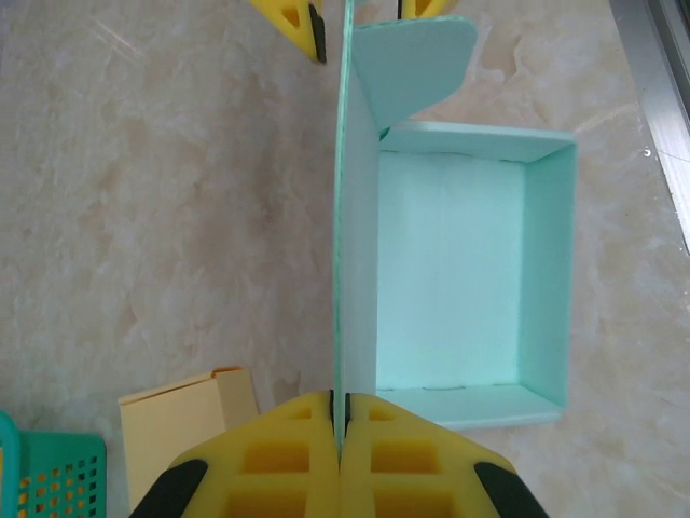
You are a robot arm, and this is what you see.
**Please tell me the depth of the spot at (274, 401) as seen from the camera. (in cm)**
About 33.6 centimeters.

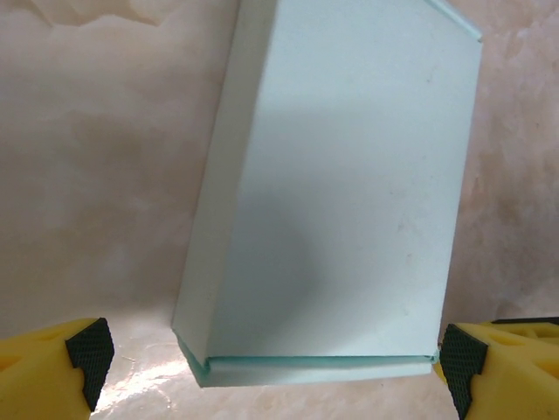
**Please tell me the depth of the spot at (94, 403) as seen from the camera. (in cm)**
About 8.7 centimeters.

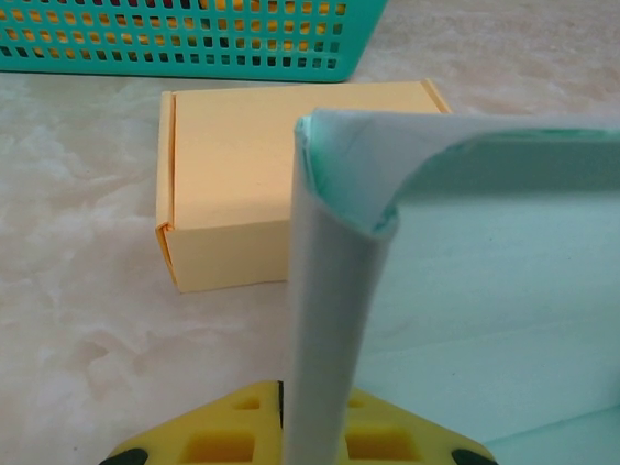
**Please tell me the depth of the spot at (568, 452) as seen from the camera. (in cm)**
About 15.1 centimeters.

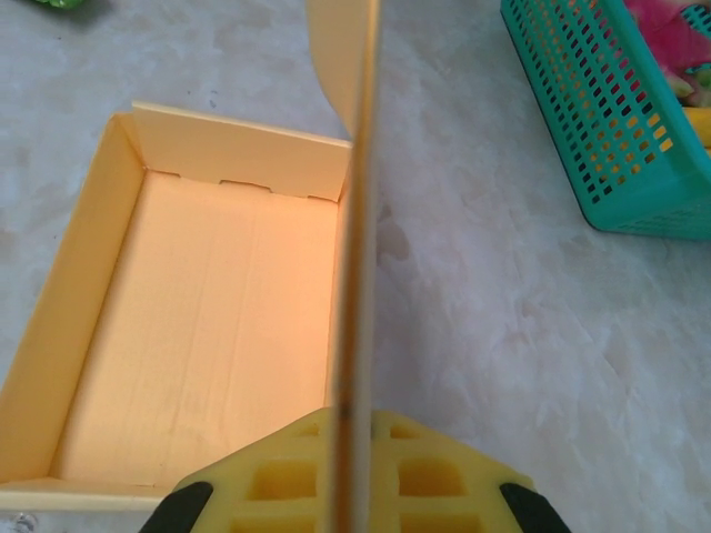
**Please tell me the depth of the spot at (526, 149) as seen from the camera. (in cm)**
About 37.6 centimeters.

